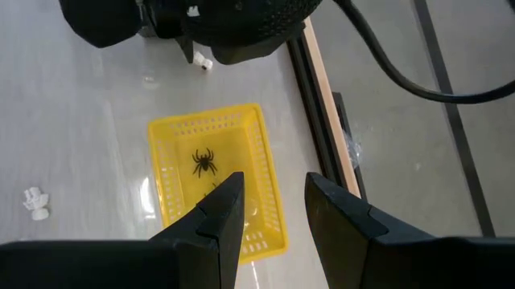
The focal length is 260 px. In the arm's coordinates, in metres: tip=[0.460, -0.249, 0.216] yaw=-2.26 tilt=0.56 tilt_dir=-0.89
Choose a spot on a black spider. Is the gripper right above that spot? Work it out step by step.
Black spider: pixel (203, 163)
Spot straight below the gripper: (242, 191)
Gap right in the image ~ -0.046 m
Gap up in the image ~ 0.032 m
Image right, in the arm's axes = (cos(yaw), sin(yaw)) = (cos(-2.26), sin(-2.26)) = (-0.636, -0.772)
Image up, in the arm's axes = (-sin(yaw), cos(yaw)) = (0.772, -0.636)
Move = gap right * image right + gap up * image up = -0.046 * (-0.636, -0.772) + 0.032 * (0.772, -0.636) = (0.054, 0.015) m
Goal = tip + move = (0.460, -0.249) + (0.054, 0.015) = (0.514, -0.234) m
Distance to move = sqrt(0.054**2 + 0.015**2) = 0.056 m
Lined up (within 0.02 m)? 0.056 >= 0.02, so no
